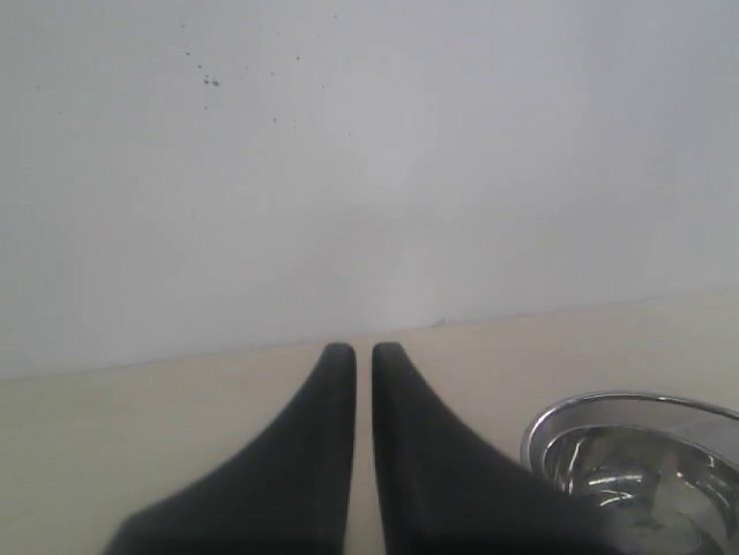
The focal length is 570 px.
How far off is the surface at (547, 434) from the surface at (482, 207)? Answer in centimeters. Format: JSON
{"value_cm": 38.6}
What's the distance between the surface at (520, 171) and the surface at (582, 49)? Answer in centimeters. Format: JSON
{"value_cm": 16.7}
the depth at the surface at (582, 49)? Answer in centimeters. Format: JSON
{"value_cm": 72.2}
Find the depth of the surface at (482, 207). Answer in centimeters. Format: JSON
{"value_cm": 75.0}
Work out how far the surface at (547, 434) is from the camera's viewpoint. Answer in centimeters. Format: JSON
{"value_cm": 41.6}
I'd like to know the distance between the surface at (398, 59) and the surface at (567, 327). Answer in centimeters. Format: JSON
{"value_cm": 42.5}
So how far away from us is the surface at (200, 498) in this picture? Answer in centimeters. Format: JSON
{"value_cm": 6.8}
